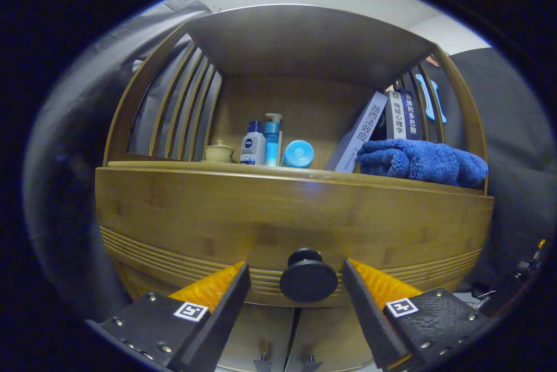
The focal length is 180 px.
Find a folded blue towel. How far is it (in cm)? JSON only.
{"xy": [421, 161], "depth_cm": 14.9}
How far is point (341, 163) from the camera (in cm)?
33.6
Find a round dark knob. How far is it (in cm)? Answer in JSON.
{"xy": [308, 275], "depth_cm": 10.4}
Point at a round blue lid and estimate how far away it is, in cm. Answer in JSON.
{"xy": [298, 154], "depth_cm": 18.4}
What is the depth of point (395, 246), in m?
0.14
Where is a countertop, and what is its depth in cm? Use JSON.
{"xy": [169, 165], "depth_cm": 13.4}
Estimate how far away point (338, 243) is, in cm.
13.4
